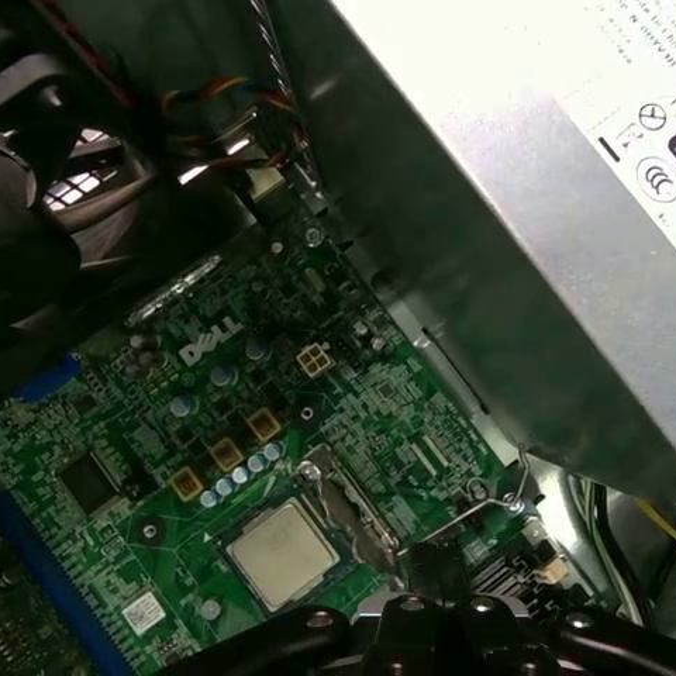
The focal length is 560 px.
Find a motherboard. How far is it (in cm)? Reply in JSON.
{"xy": [235, 458], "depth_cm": 21.0}
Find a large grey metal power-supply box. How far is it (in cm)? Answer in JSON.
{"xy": [602, 190], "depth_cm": 8.4}
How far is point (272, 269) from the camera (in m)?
0.224
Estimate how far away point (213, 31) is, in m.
0.140
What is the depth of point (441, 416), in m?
0.221
